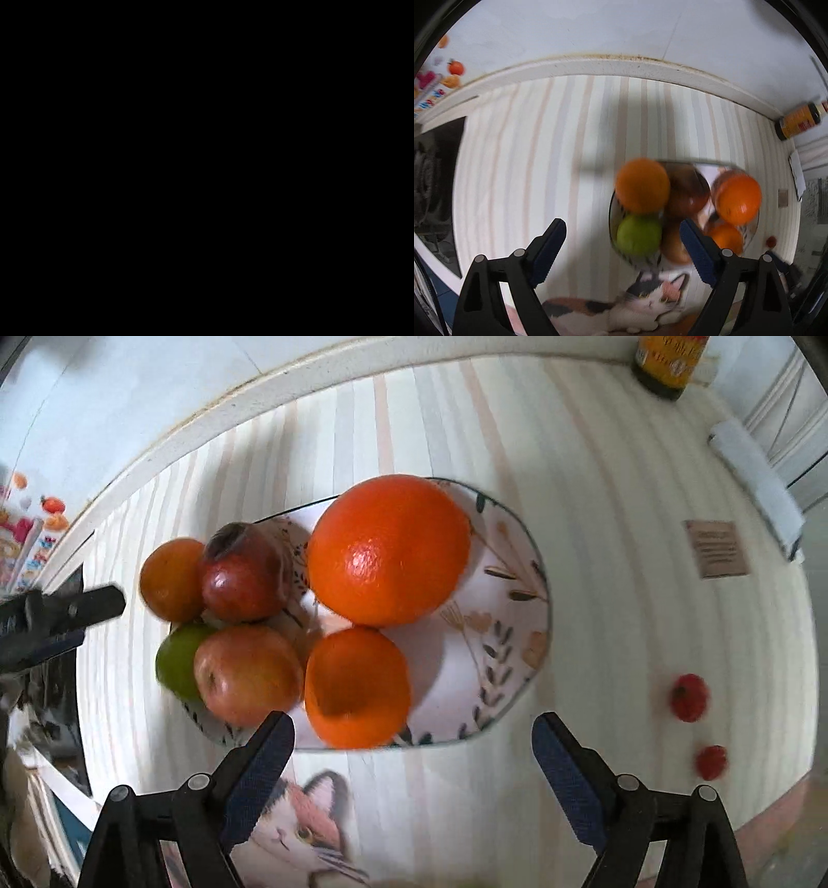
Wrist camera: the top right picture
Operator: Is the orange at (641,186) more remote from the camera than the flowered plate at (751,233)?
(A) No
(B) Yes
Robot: A
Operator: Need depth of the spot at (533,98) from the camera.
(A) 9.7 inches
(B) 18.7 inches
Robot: A
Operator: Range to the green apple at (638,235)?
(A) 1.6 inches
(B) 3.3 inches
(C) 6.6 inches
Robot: C
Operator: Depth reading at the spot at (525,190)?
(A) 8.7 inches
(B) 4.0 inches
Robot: A
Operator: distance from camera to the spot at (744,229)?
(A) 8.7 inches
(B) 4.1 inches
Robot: A
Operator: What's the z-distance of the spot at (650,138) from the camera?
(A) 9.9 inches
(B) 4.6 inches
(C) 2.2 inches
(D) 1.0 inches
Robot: A
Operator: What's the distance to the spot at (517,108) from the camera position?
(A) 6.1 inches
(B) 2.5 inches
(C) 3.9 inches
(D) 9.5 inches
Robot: D
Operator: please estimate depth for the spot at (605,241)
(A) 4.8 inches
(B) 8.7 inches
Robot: B
